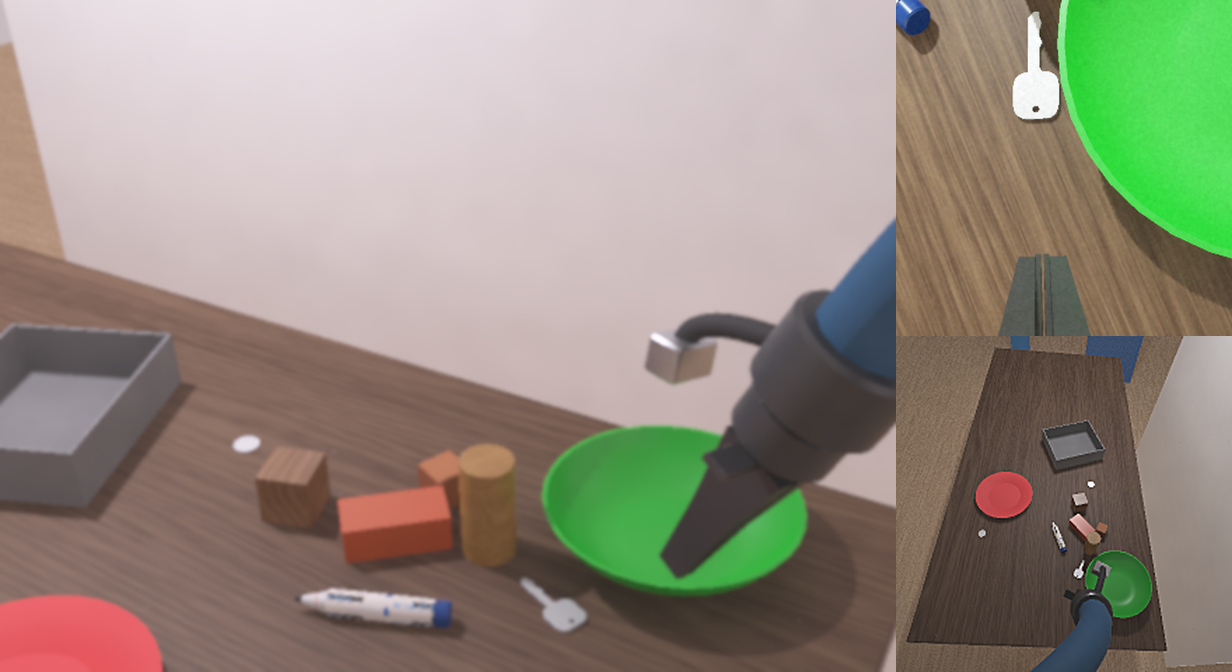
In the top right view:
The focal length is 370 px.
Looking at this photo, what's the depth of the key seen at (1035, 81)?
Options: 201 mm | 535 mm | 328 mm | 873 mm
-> 201 mm
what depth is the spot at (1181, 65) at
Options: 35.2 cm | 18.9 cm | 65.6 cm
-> 18.9 cm
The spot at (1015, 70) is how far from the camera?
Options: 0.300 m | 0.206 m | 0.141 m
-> 0.206 m
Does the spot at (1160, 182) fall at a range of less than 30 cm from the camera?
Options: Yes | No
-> Yes
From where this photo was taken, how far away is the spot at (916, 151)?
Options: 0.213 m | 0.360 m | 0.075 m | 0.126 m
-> 0.213 m
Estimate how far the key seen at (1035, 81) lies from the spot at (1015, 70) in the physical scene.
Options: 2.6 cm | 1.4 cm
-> 1.4 cm
